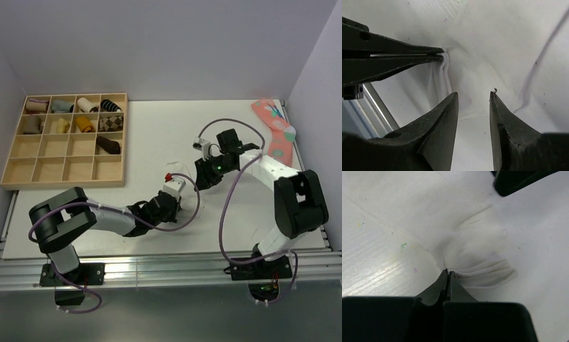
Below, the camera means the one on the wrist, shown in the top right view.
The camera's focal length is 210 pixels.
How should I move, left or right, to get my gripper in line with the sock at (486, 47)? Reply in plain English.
Going by the photo, right.

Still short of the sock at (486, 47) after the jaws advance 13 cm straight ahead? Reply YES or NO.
NO.

